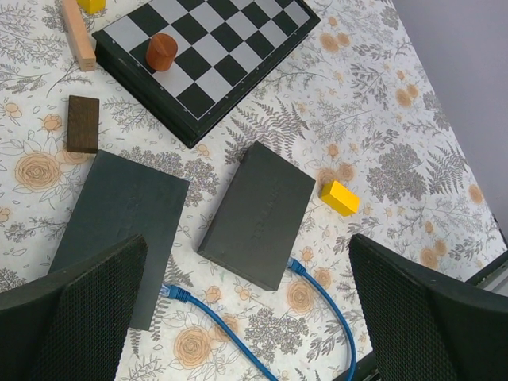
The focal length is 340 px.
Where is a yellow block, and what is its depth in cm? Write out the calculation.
Pixel: (337, 196)
Edge pixels: (324, 186), (356, 211)
Apparent size = √((356 - 324)² + (211 - 186)²) = 41 px
Physical size ≈ 5.8 cm
Depth = focal length × physical size / apparent size = 340 × 5.8 / 41 = 48.1 cm
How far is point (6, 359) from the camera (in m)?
0.064
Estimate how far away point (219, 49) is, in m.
0.434
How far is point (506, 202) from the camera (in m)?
0.710
